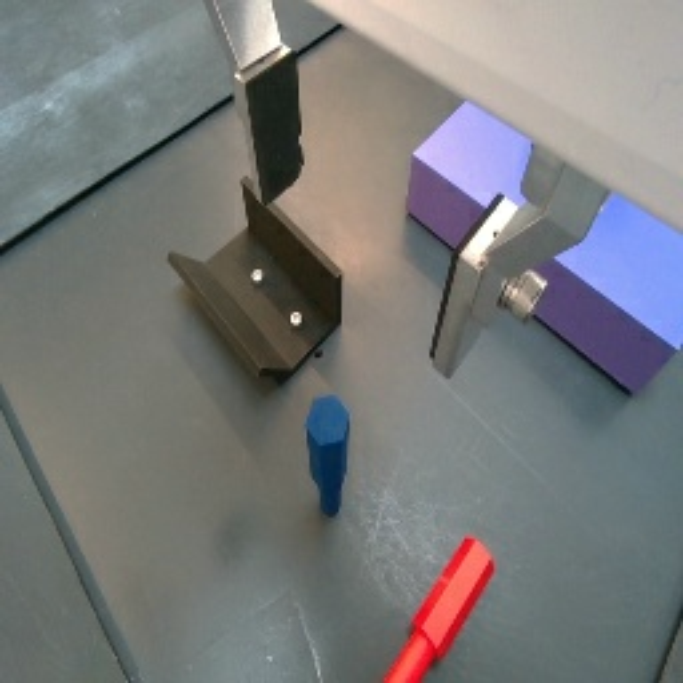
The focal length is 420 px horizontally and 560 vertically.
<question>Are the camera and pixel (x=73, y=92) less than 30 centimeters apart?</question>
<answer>no</answer>
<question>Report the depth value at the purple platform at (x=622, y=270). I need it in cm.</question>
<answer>roughly 31.4 centimeters</answer>
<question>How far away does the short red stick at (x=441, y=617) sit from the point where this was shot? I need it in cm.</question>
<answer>roughly 24.3 centimeters</answer>
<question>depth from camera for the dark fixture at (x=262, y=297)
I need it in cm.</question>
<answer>roughly 36.4 centimeters</answer>
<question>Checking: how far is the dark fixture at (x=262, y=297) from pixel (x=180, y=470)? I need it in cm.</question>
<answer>roughly 12.7 centimeters</answer>
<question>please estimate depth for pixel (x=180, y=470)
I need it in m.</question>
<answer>roughly 0.302 meters</answer>
